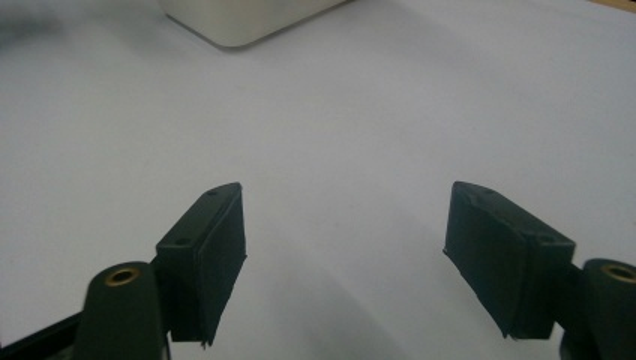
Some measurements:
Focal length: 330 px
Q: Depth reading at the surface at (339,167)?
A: 0.188 m
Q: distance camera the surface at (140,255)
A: 0.155 m
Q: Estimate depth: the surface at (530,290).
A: 0.068 m
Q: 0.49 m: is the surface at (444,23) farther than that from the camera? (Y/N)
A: N
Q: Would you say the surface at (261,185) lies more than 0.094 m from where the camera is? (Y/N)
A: Y
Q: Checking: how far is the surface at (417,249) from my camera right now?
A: 0.153 m
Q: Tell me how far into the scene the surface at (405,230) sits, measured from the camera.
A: 0.160 m
